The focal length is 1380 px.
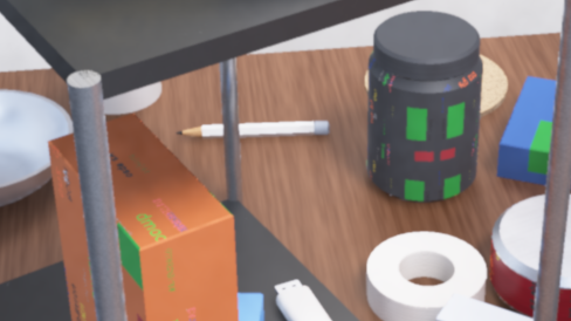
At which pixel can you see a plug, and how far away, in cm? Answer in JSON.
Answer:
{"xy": [305, 314], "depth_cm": 74.8}

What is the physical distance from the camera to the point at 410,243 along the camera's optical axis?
79.7cm

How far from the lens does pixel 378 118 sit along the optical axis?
838 mm

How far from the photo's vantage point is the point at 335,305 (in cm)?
76.9

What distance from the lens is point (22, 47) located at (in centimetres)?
127.5

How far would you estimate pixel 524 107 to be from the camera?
901mm

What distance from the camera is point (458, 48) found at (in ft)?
2.660

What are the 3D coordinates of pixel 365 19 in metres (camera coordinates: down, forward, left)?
(-0.133, 1.296, -0.076)

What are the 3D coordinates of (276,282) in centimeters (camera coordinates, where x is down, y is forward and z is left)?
(6.9, 78.6, 0.5)

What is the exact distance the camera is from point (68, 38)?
0.431 metres

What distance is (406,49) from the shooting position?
0.811 m
